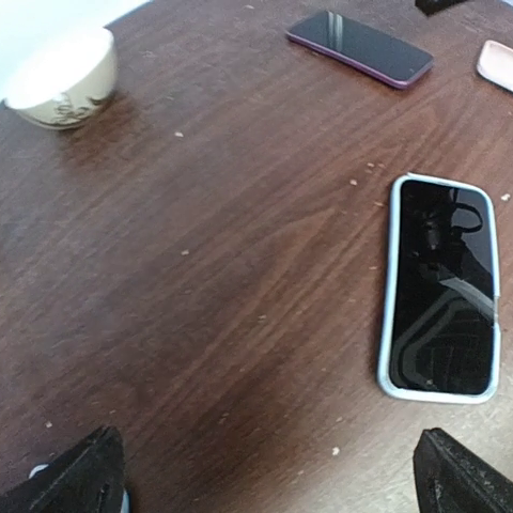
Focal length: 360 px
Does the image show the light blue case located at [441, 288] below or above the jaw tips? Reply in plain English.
In the image, the light blue case located at [441, 288] is above the jaw tips.
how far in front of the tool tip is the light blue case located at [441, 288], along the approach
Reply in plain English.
To be level with the light blue case located at [441, 288], the gripper must still advance 12.0 cm.
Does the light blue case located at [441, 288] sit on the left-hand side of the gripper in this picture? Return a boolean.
false
